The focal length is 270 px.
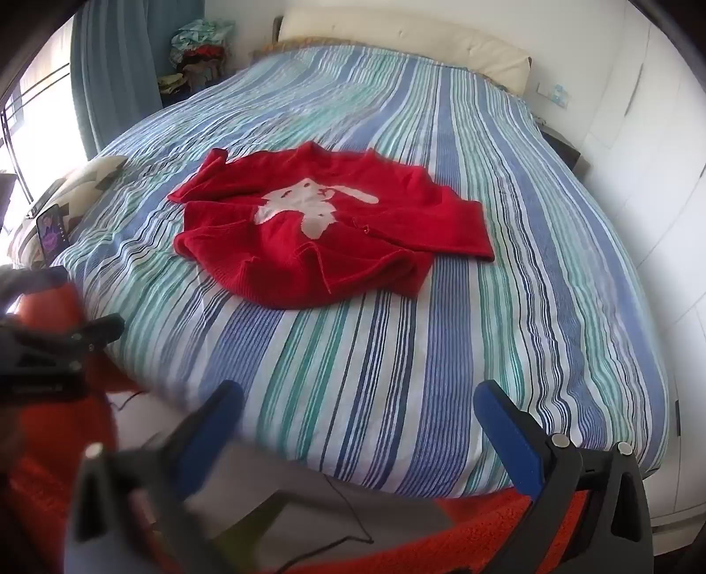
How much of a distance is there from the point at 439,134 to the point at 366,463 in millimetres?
825

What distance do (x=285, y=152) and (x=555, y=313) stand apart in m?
0.550

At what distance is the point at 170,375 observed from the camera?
0.721 ft

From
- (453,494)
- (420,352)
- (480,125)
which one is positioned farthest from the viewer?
(480,125)

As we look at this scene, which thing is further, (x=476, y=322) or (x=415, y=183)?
(x=415, y=183)

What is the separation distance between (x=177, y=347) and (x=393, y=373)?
220 millimetres

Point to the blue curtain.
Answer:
(115,74)

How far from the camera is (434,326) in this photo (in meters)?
0.285

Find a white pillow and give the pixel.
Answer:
(397, 39)

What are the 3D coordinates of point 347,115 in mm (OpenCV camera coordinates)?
(-33, -563, 669)

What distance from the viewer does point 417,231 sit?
0.362 metres

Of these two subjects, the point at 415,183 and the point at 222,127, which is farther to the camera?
the point at 222,127

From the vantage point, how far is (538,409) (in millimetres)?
236

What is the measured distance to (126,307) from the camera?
23.9 centimetres

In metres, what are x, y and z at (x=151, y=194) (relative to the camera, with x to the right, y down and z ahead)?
(-0.384, -0.205, 0.362)

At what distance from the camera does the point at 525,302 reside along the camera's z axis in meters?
0.333

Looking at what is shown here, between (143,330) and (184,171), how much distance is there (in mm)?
355

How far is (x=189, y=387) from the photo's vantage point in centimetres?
21.7

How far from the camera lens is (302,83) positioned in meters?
0.972
